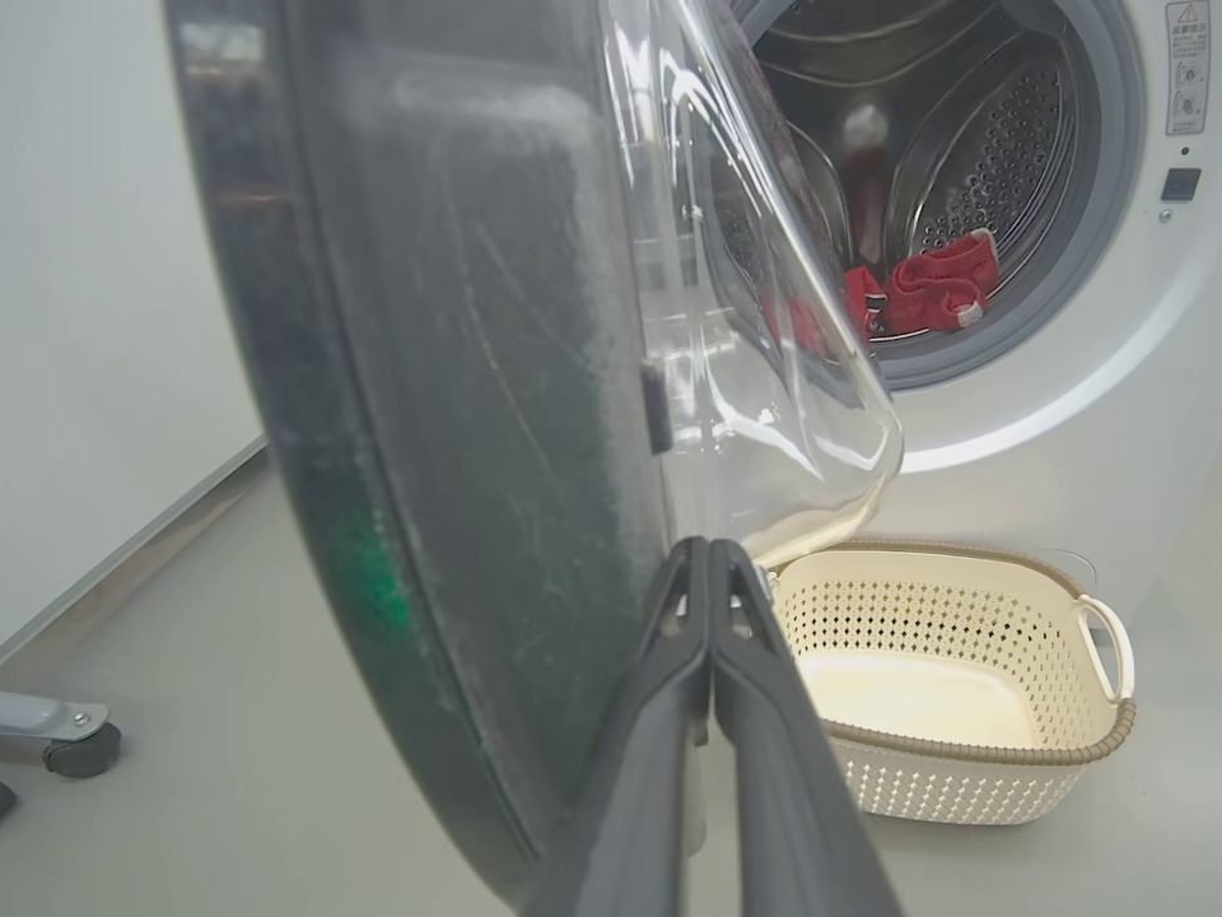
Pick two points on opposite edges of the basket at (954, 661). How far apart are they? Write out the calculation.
Real span ≈ 21.9 cm
Edges: (954, 548), (954, 822)
Span in pixels = 822 − 548 = 274 px
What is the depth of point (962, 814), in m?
0.431
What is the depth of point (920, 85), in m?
0.623
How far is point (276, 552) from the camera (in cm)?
82.8
